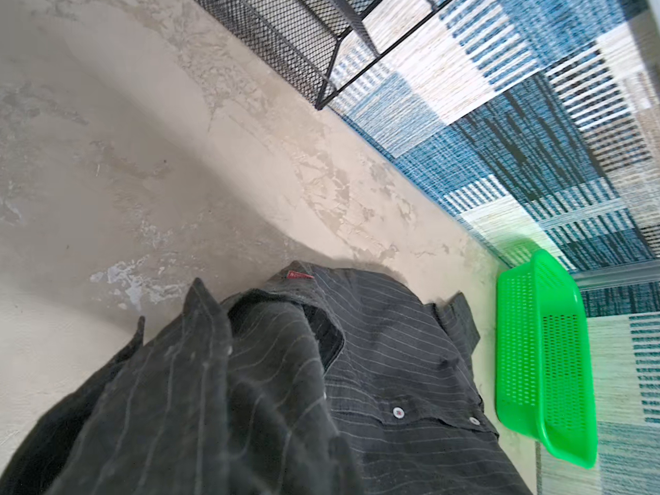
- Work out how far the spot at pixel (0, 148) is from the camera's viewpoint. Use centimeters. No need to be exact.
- 29 cm.
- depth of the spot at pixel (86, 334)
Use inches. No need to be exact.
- 12 in.
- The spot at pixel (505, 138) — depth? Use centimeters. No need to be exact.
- 59 cm.
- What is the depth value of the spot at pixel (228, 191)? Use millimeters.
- 417 mm.
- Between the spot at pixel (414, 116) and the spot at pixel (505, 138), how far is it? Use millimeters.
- 155 mm.
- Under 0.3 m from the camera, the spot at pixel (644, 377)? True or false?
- False.
